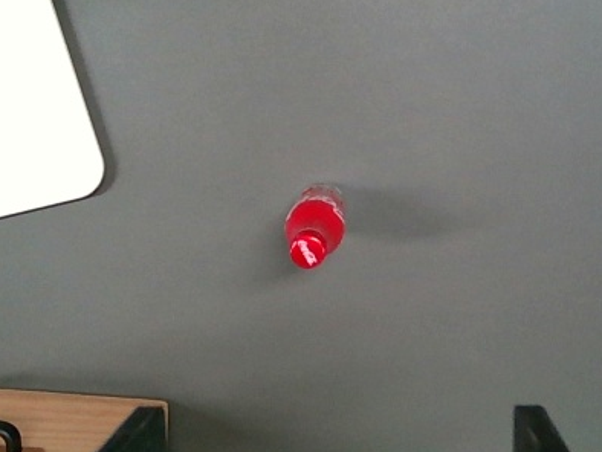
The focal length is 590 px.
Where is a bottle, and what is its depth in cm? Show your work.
Location: (313, 222)
Endpoints: (284, 226), (344, 226)
Apparent size = 344 - 284 = 60 px
Real size ≈ 5.2 cm
Depth = focal length · real size / apparent size = 590 · 5.2 / 60 = 51.1 cm
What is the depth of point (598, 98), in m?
0.604
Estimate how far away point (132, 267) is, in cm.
62.7
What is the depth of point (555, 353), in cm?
66.0
